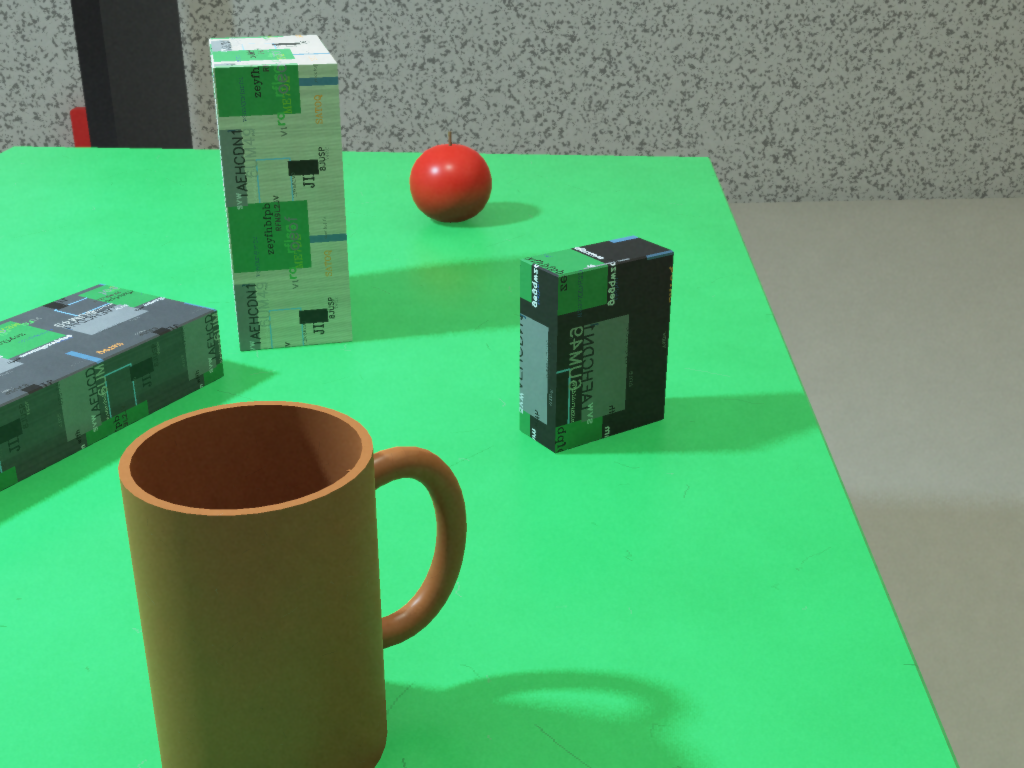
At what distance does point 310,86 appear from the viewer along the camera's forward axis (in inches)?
24.34

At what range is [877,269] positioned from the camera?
2883 millimetres

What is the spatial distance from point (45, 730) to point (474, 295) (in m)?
0.427

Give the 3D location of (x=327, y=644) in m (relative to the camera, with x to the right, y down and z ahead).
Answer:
(-0.051, 0.072, 0.329)

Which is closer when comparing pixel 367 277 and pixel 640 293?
pixel 640 293

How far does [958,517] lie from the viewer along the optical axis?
180.6 centimetres

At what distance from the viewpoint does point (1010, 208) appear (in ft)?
11.100

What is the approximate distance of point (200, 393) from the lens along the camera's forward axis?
2.017 ft

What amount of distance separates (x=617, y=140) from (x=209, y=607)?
3123 mm

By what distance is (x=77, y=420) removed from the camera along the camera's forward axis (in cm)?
55.0

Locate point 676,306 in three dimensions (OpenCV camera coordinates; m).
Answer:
(0.101, -0.048, 0.735)

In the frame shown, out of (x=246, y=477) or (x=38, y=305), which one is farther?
(x=38, y=305)

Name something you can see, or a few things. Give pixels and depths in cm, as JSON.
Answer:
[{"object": "mug", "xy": [273, 582], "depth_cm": 31.3}]

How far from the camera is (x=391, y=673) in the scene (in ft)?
1.330

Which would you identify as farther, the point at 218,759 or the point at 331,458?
the point at 331,458

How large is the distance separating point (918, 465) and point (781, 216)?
4.827 feet

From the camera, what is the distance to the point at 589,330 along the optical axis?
539 mm

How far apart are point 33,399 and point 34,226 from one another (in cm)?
41.0
